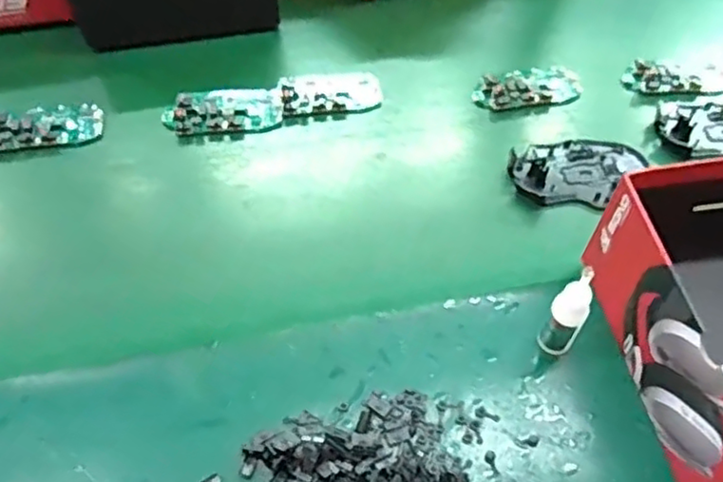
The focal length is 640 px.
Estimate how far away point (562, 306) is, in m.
0.386
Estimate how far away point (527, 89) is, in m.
0.574
